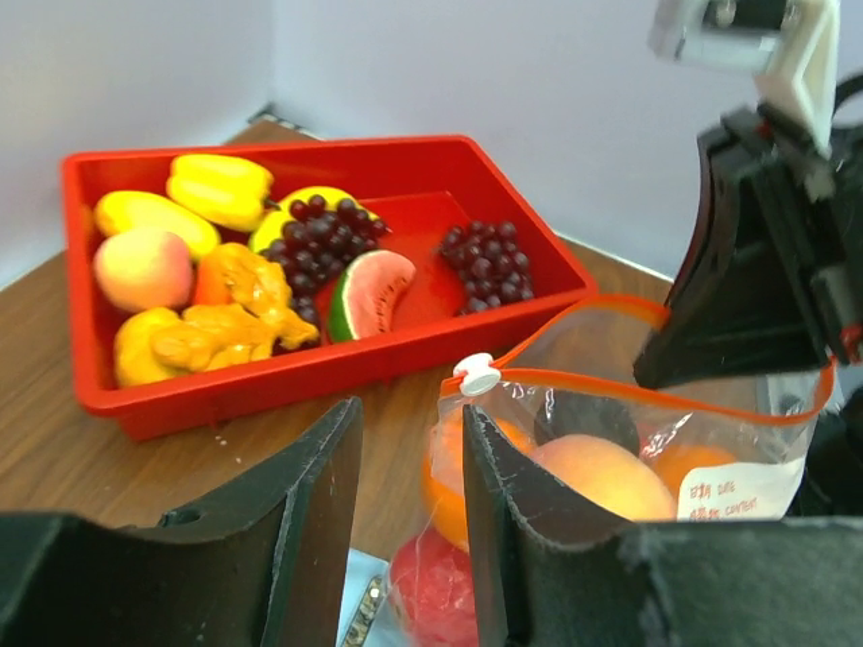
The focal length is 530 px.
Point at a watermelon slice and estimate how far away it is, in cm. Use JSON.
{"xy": [372, 283], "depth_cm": 50.7}
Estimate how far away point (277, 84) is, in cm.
76.4
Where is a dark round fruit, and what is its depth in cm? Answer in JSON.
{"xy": [480, 268], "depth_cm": 52.9}
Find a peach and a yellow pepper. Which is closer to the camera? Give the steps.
Peach: pixel (142, 266), depth: about 40.7 cm
Yellow pepper: pixel (220, 188), depth: about 48.8 cm
Compare the depths: 40.7 < 48.8
Closer to the camera: peach
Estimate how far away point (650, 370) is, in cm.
25.2
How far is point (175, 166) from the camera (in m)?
0.490
